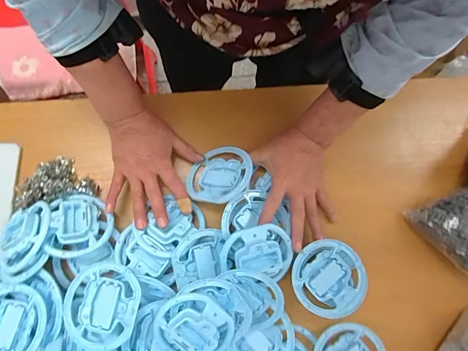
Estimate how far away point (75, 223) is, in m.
0.467
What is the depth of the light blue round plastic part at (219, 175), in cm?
50.4
